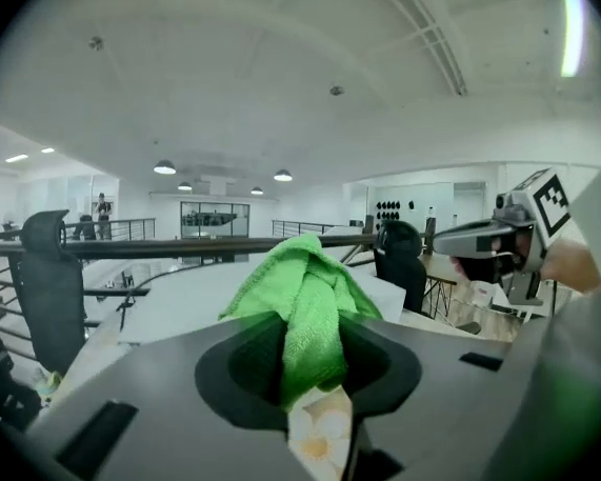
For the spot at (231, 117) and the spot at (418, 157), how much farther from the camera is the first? Approx. 73 centimeters
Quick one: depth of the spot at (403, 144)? Approx. 247 centimeters
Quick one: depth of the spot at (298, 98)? Approx. 255 centimeters
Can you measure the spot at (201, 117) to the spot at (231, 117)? Approx. 74 centimeters
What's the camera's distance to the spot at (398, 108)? Approx. 233 centimeters
